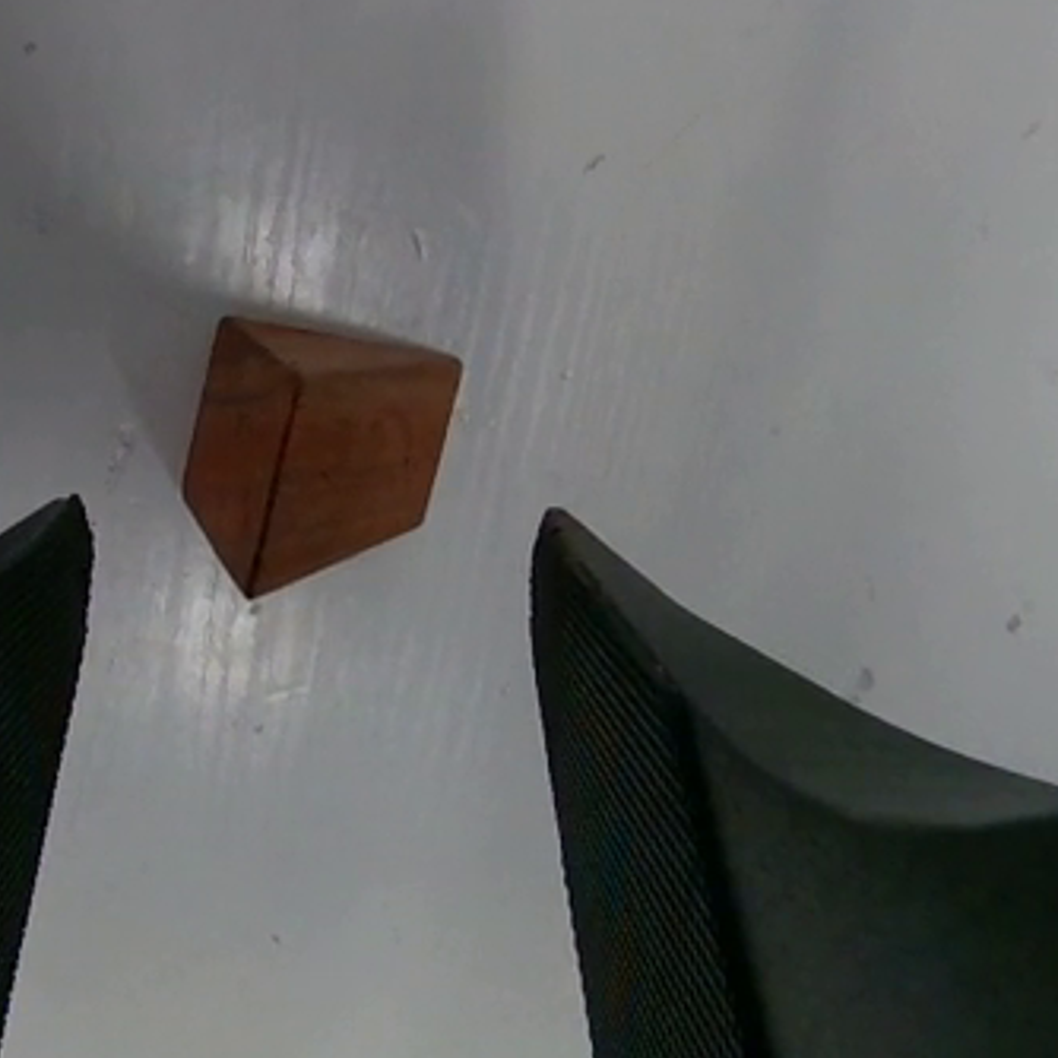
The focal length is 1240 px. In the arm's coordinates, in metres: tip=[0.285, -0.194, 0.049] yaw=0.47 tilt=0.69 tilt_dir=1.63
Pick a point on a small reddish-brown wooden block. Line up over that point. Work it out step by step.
Small reddish-brown wooden block: at (318, 426)
Where the gripper would land: (274, 496)
Error right in the picture: about 0.006 m
Error up in the picture: about 0.009 m
Picture right, in the arm's axes = (cos(yaw), sin(yaw)) = (cos(0.47), sin(0.47)) = (0.892, 0.453)
Picture up, in the arm's axes = (-sin(yaw), cos(yaw)) = (-0.453, 0.892)
Move = error right * picture right + error up * picture up = 0.006 * (0.892, 0.453) + 0.009 * (-0.453, 0.892) = (0.001, 0.011) m
New position = tip + move = (0.285, -0.194) + (0.001, 0.011) = (0.286, -0.183) m
Distance to move = sqrt(0.001^2 + 0.011^2) = 0.011 m
Already lined up (within 0.02 m)? 0.011 < 0.02, so yes
